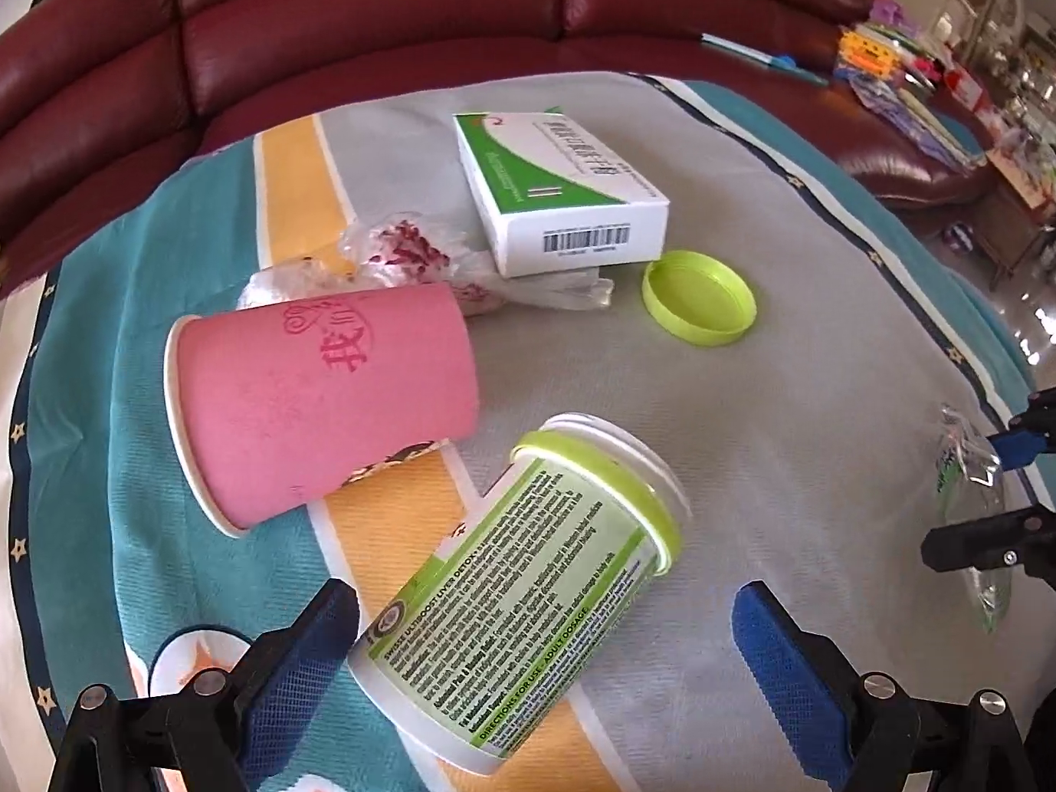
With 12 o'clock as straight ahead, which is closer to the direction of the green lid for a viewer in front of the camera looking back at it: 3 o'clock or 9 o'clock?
9 o'clock

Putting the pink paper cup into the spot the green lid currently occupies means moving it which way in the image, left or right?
right

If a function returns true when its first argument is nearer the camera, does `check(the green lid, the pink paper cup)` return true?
no

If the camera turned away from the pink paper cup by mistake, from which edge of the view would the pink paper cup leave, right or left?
left

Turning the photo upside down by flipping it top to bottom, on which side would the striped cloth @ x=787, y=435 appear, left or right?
right

